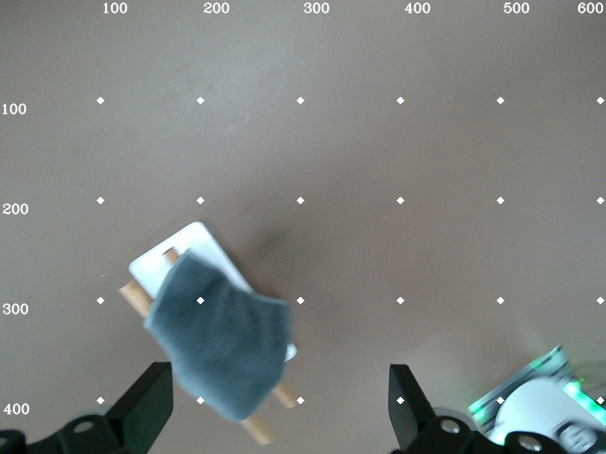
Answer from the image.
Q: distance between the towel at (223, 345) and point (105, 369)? My estimate is 20.7cm.
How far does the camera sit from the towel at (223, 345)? I'd estimate 38.8cm.
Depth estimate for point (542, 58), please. Roughly 51.2cm.
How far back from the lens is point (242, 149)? 45.3cm from the camera.
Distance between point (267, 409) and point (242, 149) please They're about 37.8cm apart.
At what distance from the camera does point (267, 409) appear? Roughly 54.5cm.
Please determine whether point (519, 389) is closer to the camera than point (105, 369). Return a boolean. false
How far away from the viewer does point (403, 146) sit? 49.8cm from the camera.
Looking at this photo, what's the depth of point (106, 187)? The depth is 42.9cm.
